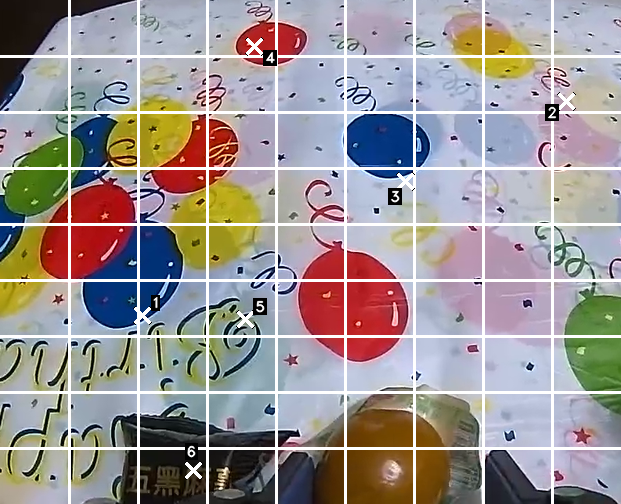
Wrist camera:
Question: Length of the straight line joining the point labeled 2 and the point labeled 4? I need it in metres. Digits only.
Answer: 0.177

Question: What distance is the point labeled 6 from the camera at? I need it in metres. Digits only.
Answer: 0.150

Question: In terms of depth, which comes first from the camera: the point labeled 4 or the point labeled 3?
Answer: point labeled 3

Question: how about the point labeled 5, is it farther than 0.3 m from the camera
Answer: No

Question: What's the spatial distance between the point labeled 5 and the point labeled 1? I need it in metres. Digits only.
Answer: 0.041

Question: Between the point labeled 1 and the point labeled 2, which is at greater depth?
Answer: point labeled 2

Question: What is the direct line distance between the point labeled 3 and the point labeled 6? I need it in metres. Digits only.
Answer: 0.154

